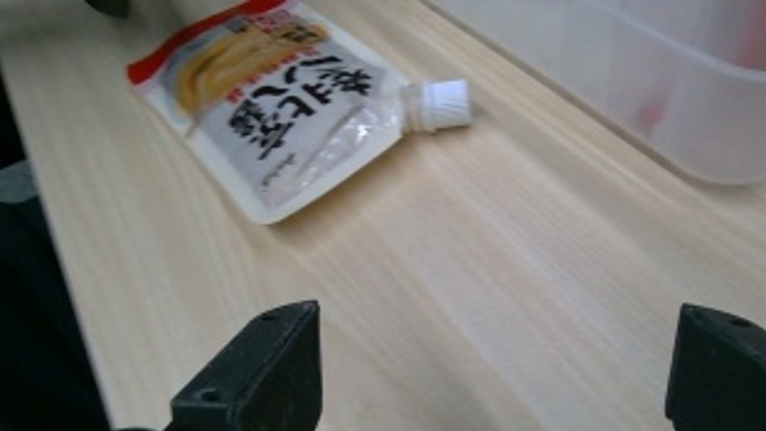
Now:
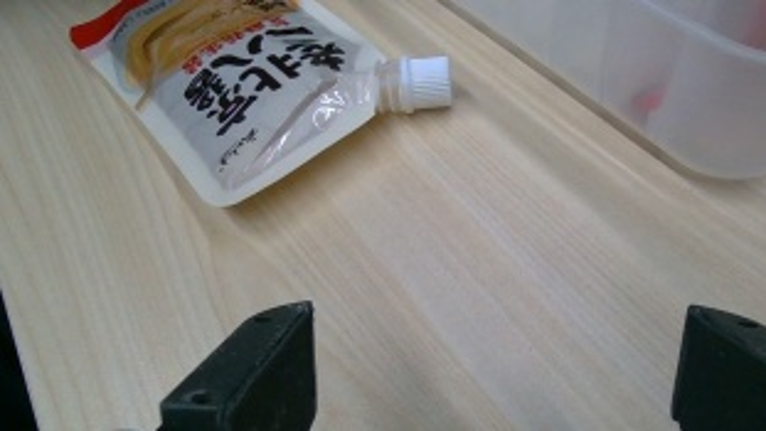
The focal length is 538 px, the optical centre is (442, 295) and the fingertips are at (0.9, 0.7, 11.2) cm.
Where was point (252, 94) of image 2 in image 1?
[289, 121]
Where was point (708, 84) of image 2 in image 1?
[703, 100]
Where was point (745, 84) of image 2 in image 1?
[736, 100]
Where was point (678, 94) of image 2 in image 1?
[679, 109]
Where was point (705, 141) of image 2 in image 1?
[706, 151]
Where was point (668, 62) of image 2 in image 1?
[668, 80]
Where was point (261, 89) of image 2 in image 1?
[297, 116]
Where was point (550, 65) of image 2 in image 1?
[561, 83]
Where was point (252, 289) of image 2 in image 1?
[293, 296]
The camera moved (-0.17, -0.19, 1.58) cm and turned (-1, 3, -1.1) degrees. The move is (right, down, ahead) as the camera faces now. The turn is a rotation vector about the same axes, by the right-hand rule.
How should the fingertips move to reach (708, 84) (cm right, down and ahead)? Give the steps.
Match in image 1: (703, 100)
Lens distortion: small
Corrected for the turn = (703, 100) rotated by (1, -3, 1.1) degrees = (674, 99)
Disparity in x = 674 - 708 = -34 px
Pixels from centre = 674 - 442 = 232 px
Depth = (focal length · move right - pixels from centre · move ahead) / disparity = (538 · (-0.17) - 232 · 1.58) / (-34) = (-91.46 - 366.56) / (-34) = -458.02 / (-34) = 13.5 cm
Right of the camera = (x - centre x) · depth / focal length = (708 - 442) · 13.5 / 538 = 6.7 cm
Down from the camera = (y - centre y) · depth / focal length = (84 - 295) · 13.5 / 538 = -5.3 cm
From the fingertips = (right, down, depth) - fingertips = (6.7, -5.3, 13.5) - (0.9, 0.7, 11.2) = (5.8, -6.0, 2.3) cm
Between the fingers? no
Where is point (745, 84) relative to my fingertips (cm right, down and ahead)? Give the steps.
Match in image 1: (736, 100)
Lens distortion: small
Corrected for the turn = (736, 100) rotated by (1, -3, 1.1) degrees = (706, 100)
Disparity in x = 706 - 745 = -39 px
Pixels from centre = 706 - 442 = 264 px
Depth = (focal length · move right - pixels from centre · move ahead) / disparity = (538 · (-0.17) - 264 · 1.58) / (-39) = (-91.46 - 417.12) / (-39) = -508.58 / (-39) = 13.0 cm
Right of the camera = (x - centre x) · depth / focal length = (745 - 442) · 13.0 / 538 = 7.3 cm
Down from the camera = (y - centre y) · depth / focal length = (84 - 295) · 13.0 / 538 = -5.1 cm
From the fingertips = (right, down, depth) - fingertips = (7.3, -5.1, 13.0) - (0.9, 0.7, 11.2) = (6.4, -5.8, 1.8) cm
Between the fingers? no
